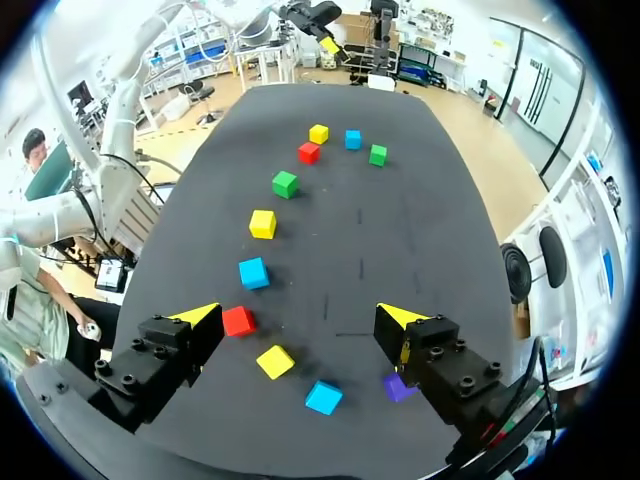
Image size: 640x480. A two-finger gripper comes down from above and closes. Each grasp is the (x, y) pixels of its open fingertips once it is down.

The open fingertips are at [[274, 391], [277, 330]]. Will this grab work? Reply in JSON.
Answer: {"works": true}

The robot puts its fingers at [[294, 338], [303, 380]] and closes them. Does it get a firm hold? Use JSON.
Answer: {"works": false, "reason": "slips"}

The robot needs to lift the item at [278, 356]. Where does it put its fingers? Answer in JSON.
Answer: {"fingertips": [[262, 373], [295, 347]]}

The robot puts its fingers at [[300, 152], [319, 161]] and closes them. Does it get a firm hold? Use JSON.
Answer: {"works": true}

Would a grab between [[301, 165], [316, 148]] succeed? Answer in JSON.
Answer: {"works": true}

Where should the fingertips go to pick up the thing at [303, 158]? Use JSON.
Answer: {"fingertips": [[295, 162], [324, 155]]}

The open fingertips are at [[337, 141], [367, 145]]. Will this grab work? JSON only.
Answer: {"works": true}

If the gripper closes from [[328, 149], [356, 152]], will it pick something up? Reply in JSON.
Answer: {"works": false, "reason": "misses"}

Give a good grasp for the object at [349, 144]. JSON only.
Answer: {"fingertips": [[340, 142], [364, 144]]}

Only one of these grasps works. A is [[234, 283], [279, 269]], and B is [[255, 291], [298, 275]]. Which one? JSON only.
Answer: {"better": "A", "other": "finger_hits_object"}

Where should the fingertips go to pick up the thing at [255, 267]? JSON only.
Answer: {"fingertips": [[238, 282], [275, 272]]}

